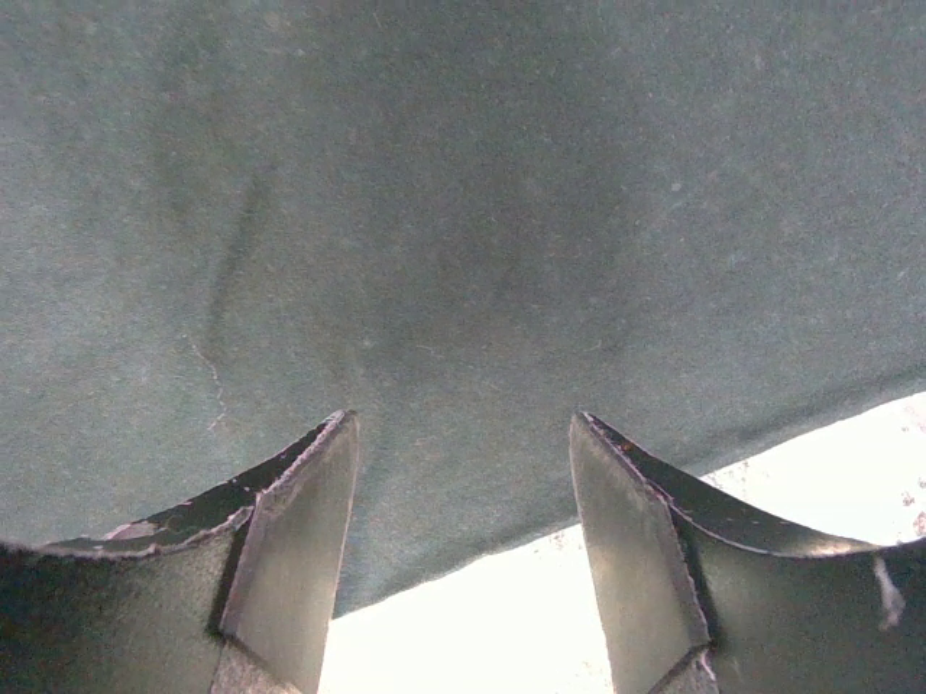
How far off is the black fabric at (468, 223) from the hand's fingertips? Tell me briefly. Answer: 5.3 cm away.
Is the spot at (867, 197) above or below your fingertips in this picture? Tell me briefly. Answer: In the picture, the spot at (867, 197) is above the fingertips.
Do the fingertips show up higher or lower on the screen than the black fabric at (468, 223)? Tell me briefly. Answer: In the image, the fingertips appear lower than the black fabric at (468, 223).
